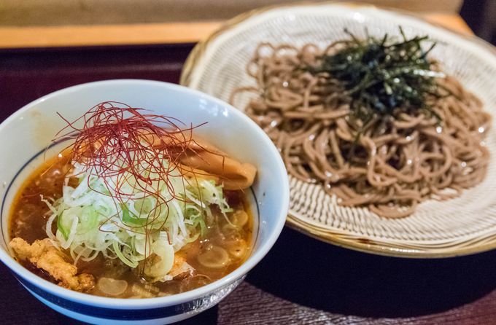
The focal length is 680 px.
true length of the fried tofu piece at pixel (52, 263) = 0.040 m
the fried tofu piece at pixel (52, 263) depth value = 0.292 m
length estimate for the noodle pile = 0.185 m
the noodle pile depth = 0.466 m
